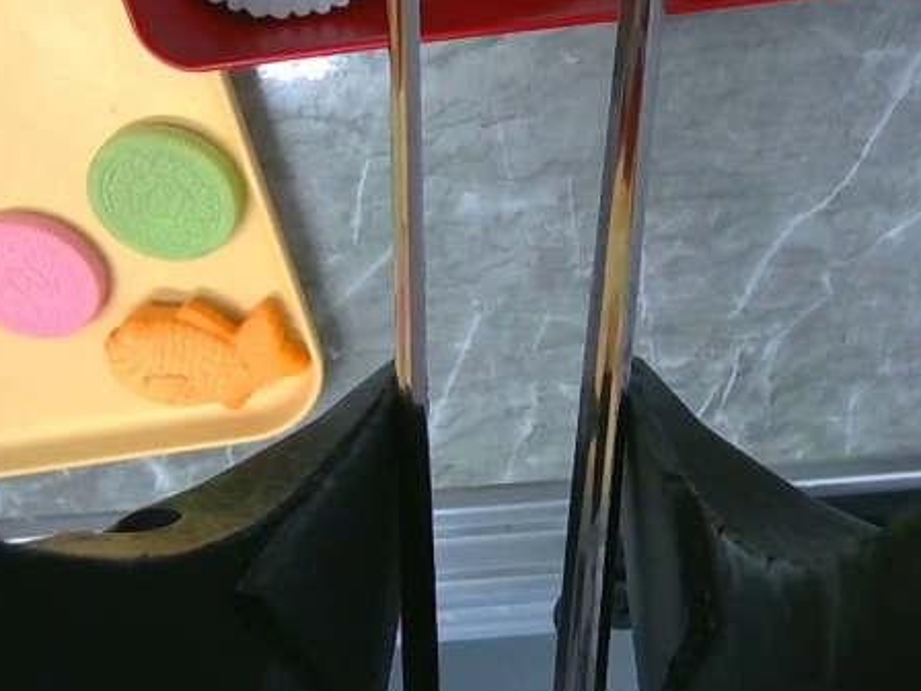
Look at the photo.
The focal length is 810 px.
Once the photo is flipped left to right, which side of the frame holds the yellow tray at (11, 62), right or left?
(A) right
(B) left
(A)
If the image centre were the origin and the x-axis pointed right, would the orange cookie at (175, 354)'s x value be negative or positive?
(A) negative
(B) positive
(A)
